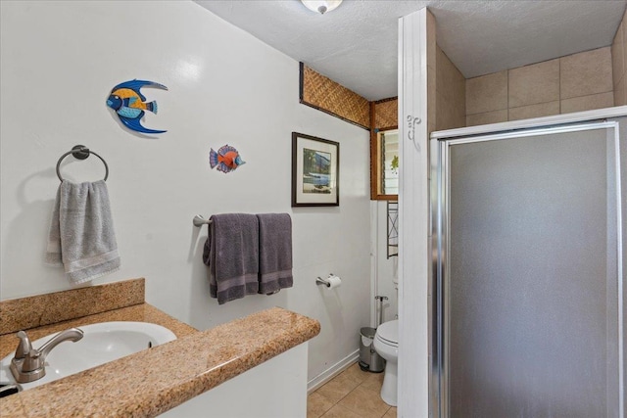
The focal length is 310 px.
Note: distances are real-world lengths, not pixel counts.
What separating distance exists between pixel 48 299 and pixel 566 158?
6.40 feet

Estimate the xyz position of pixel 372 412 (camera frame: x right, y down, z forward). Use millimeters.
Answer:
(381, 1310, 2021)

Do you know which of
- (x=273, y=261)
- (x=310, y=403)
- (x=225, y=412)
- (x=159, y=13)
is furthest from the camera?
(x=310, y=403)

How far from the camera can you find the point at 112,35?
121 cm

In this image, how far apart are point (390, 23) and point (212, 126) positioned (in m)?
1.07

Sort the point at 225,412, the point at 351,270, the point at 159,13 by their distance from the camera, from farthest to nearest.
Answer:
the point at 351,270, the point at 159,13, the point at 225,412

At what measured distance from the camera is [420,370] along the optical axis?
59.9 inches

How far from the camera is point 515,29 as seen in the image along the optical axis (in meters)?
1.71

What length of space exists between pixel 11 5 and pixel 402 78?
60.1 inches

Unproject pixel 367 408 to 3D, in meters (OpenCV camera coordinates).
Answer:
(0.36, 1.31, 2.06)

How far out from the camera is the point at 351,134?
103 inches

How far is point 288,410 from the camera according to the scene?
642 mm

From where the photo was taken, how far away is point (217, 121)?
1.58 m

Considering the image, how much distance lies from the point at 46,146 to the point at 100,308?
1.99ft

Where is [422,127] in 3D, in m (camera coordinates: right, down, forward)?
(0.53, -0.39, 1.52)

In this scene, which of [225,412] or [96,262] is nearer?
[225,412]

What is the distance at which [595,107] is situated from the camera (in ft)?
6.18

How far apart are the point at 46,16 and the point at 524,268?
2007 millimetres

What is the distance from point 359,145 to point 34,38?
2.12 metres

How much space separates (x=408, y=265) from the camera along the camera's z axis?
1.57 meters

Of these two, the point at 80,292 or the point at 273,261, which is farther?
the point at 273,261

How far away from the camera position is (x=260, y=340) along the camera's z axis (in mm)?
565

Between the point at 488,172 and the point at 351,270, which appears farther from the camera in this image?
the point at 351,270
